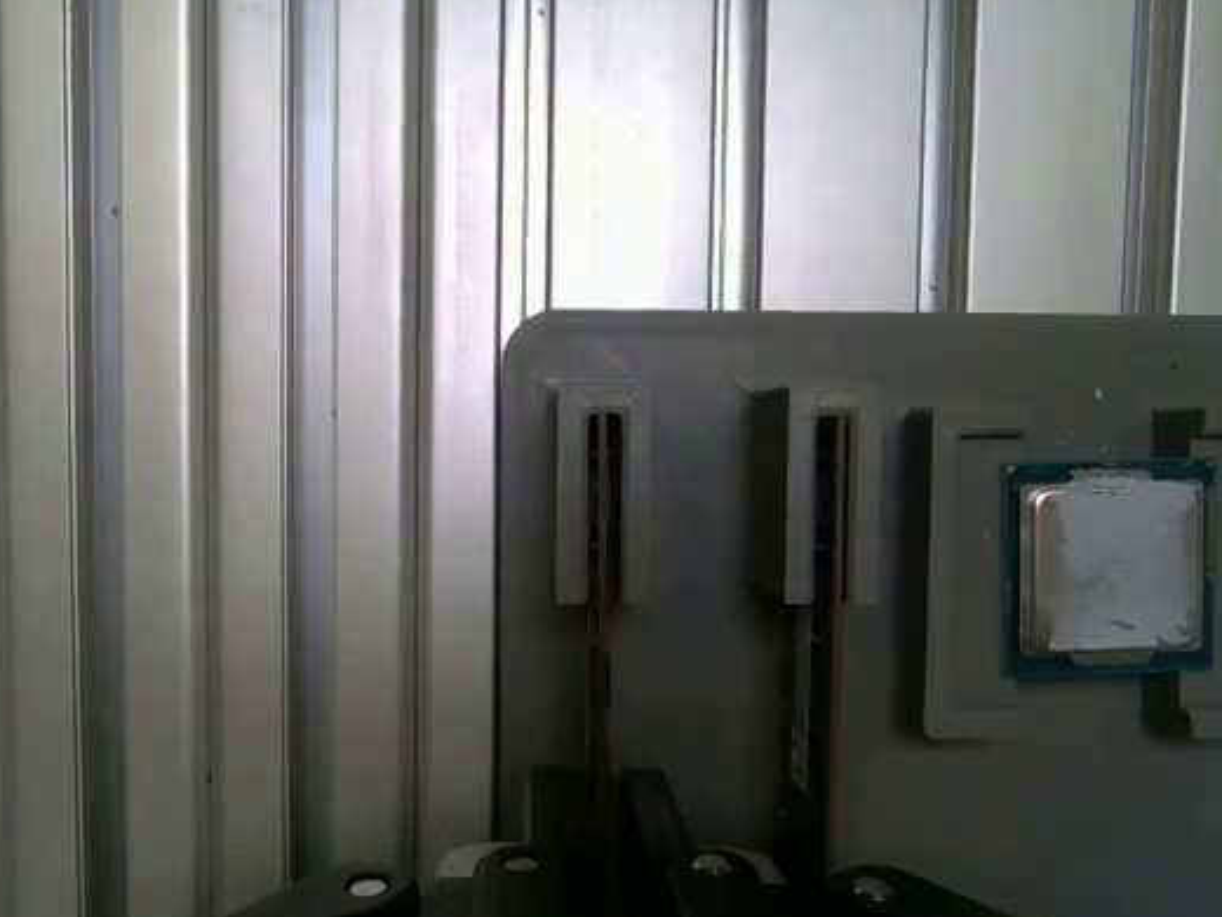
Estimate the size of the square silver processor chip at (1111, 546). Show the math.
Physical span ≈ 3.3 cm
Edge pixels: (1111, 471), (1111, 661)
Span in the image = 661 - 471 = 190 px
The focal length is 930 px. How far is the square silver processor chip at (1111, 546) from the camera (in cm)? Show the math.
Depth = focal length × physical span / span in the image = 930 × 3.3 / 190 = 16.2 cm
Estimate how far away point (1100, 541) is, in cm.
15.6
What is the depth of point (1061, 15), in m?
0.169
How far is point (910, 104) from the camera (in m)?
0.169
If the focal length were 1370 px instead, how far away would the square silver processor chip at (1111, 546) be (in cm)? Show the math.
Depth = focal length × physical span / span in the image = 1370 × 3.3 / 190 = 23.8 cm
